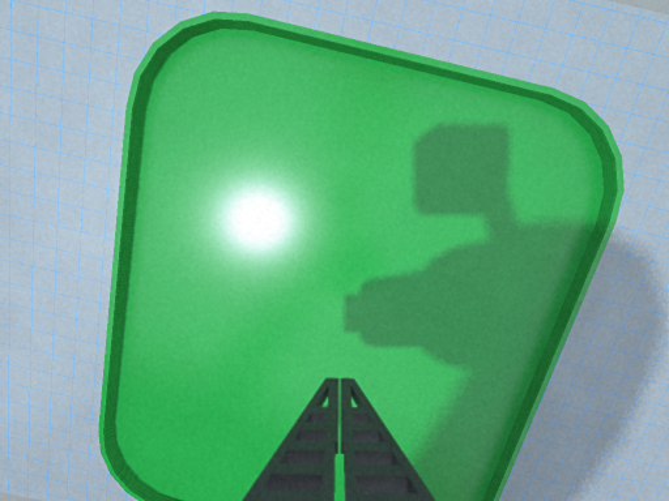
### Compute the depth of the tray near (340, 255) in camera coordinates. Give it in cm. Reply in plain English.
15.9 cm from the camera.

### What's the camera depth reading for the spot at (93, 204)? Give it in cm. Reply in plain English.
16.0 cm.

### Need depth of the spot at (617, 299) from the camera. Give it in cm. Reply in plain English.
Its depth is about 16.2 cm.

